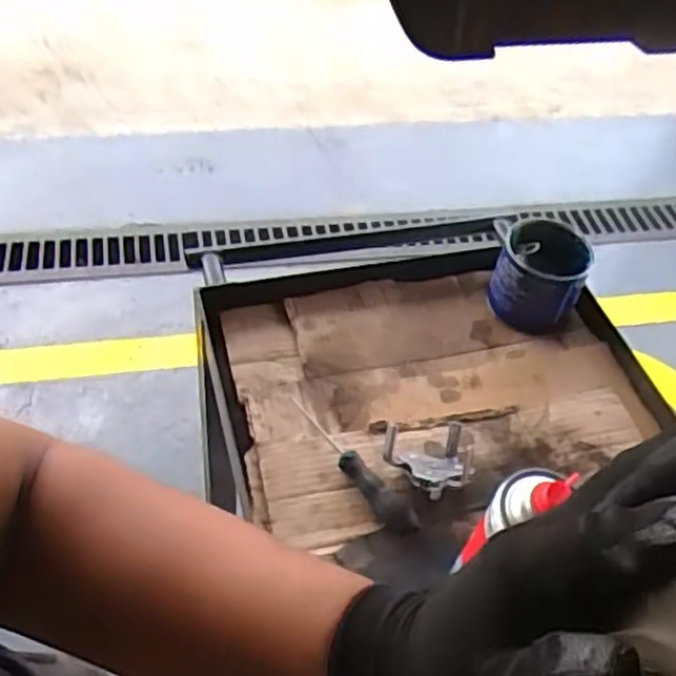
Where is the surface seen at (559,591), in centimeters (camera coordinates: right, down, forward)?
(6.8, 7.8, 23.2)

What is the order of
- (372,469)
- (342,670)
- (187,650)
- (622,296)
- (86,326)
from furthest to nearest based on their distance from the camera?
1. (622,296)
2. (86,326)
3. (372,469)
4. (187,650)
5. (342,670)

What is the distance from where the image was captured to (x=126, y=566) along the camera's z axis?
1.148ft

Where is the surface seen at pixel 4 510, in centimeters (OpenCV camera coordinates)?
(-15.9, 8.2, 36.1)

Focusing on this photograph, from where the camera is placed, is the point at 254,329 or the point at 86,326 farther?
the point at 86,326

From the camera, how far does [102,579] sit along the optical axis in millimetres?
352

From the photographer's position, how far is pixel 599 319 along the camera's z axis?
2.937 ft

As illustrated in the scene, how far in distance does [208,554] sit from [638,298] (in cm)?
212.4

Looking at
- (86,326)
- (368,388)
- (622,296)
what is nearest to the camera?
(368,388)

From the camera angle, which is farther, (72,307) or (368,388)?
(72,307)

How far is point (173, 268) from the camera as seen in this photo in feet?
6.953

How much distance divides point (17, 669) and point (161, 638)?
31.9 centimetres

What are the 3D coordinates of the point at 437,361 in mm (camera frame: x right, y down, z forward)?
(113, 26, 857)

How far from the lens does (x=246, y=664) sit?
0.328 metres

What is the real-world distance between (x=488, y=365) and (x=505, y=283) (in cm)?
9.7

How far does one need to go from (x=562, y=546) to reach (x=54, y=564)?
241 mm

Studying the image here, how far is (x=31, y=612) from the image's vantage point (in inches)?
14.66

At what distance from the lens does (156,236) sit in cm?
220.9

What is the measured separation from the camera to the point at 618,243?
7.599 ft

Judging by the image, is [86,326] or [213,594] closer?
[213,594]

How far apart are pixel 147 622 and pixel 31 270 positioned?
76.66 inches

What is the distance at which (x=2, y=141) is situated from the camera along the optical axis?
99.68 inches

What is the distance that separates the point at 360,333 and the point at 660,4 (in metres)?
0.516
